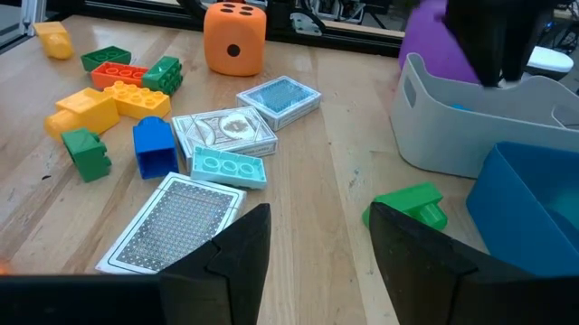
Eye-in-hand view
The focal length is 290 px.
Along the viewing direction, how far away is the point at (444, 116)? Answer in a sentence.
Its depth is about 27.5cm.
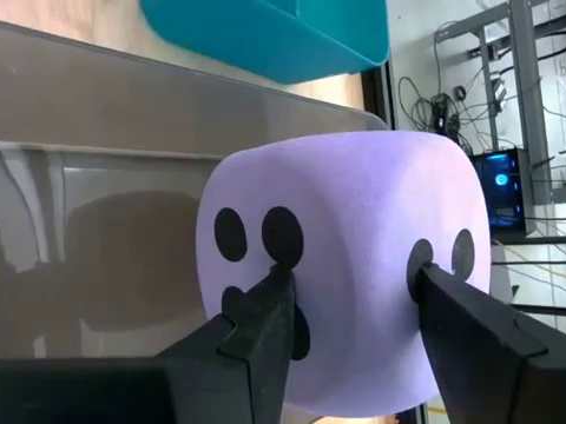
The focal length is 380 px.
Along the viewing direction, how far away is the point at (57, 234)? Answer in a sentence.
Its depth is about 16.2cm.
